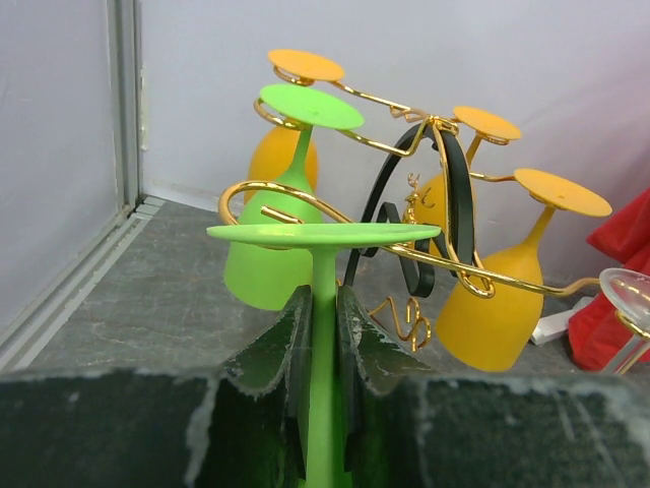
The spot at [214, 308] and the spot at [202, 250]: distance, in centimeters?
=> around 11.8 centimeters
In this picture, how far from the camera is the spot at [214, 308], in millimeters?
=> around 481 millimeters
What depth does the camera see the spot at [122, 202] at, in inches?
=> around 25.8 inches
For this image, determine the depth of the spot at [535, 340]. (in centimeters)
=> around 55.0 centimeters
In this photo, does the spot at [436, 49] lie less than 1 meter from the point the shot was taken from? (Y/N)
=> Y
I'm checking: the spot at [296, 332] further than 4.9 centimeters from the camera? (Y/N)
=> Y
